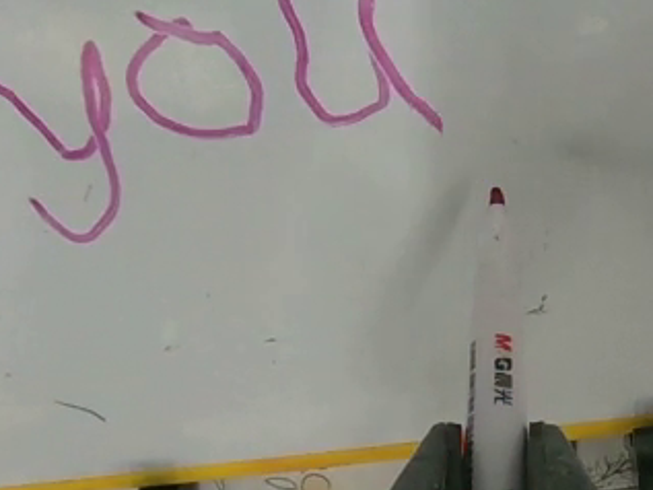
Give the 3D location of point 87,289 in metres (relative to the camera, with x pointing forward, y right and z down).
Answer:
(0.238, -0.058, 0.012)

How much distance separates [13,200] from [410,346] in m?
0.100

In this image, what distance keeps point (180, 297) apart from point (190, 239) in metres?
0.018

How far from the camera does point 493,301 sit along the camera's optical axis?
0.157 meters

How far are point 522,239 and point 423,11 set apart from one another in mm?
59

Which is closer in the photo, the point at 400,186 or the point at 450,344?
the point at 400,186

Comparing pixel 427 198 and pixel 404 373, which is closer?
pixel 427 198

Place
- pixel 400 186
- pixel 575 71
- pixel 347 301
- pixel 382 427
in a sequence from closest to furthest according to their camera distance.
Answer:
1. pixel 575 71
2. pixel 400 186
3. pixel 347 301
4. pixel 382 427

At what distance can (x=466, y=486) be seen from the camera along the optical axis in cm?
12.2

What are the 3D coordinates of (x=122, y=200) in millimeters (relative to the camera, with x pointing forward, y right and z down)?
(222, -46, -10)

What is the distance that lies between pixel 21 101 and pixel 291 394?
0.097 m

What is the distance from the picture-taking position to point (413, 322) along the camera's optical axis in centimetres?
23.0

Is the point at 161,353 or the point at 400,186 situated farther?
the point at 161,353

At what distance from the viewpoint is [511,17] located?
183mm

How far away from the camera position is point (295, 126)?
20.4cm

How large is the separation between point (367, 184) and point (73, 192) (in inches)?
2.69

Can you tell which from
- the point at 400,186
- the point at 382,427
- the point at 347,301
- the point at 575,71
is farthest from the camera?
the point at 382,427

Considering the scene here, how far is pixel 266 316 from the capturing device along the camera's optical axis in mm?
235

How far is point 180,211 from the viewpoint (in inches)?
8.70

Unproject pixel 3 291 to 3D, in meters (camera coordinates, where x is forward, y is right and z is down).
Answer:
(0.242, -0.079, 0.013)

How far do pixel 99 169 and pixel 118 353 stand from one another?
0.055m

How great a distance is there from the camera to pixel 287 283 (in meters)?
0.228

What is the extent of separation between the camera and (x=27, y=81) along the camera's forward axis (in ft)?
0.684
